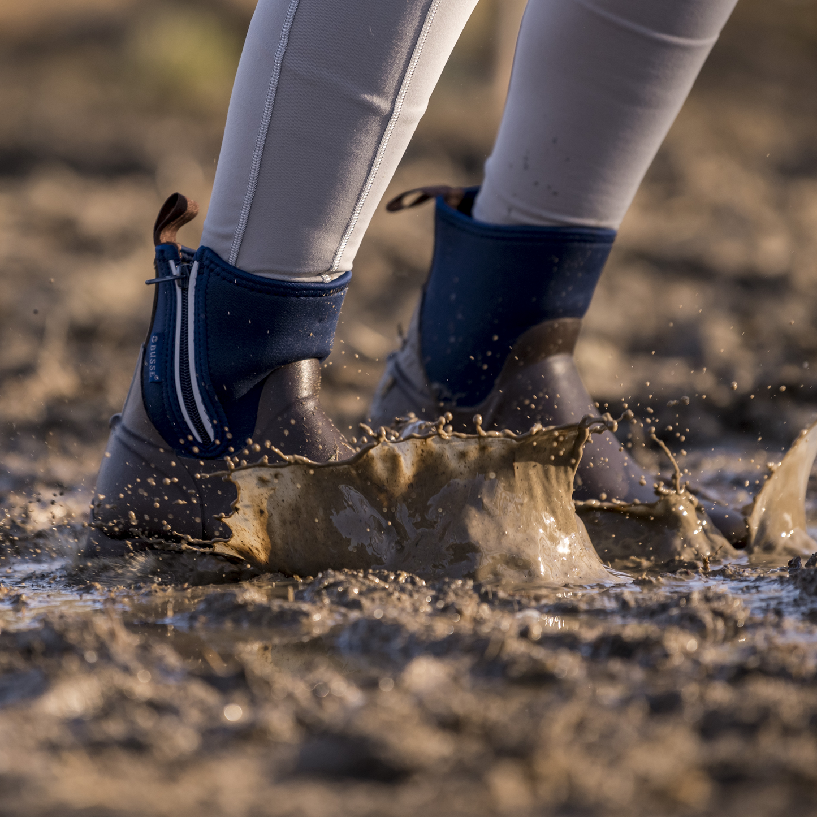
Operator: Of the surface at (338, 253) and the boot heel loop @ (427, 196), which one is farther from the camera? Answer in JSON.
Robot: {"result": "boot heel loop @ (427, 196)"}
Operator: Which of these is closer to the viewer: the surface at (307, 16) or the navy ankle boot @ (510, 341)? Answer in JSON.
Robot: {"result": "surface at (307, 16)"}
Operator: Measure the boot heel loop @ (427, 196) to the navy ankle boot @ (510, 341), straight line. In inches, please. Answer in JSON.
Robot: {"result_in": 5.2}
